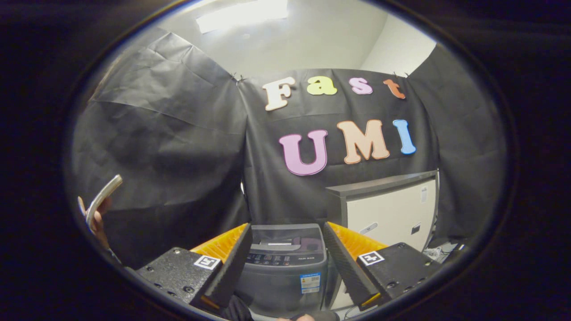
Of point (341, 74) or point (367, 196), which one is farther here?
point (341, 74)

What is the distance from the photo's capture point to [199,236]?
438 mm

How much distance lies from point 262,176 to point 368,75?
1296mm

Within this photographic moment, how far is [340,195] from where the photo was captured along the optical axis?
0.339 meters

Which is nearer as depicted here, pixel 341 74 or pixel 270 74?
pixel 341 74

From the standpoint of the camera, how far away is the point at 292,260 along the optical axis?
0.365m

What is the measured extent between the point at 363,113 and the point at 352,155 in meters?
0.365

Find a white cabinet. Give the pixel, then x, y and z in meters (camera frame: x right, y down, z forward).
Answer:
[388,214], at (0.272, 0.151, 0.308)

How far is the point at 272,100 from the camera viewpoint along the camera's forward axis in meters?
0.971

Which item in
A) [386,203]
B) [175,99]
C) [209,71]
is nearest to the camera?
[386,203]

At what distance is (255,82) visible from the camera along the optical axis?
102.4cm

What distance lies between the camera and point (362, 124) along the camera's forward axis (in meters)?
0.829

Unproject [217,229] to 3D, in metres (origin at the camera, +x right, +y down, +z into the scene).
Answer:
(-0.332, 0.339, 0.562)

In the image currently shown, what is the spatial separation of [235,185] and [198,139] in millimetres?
369

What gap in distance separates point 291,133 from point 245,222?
2.257 ft

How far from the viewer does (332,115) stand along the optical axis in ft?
2.858

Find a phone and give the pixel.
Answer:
(103, 196)

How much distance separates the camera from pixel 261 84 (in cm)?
101.2

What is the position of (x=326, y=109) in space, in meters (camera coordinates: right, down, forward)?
(0.254, -0.441, 0.886)

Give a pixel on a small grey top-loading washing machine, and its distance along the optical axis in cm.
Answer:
(285, 263), 34.9 cm
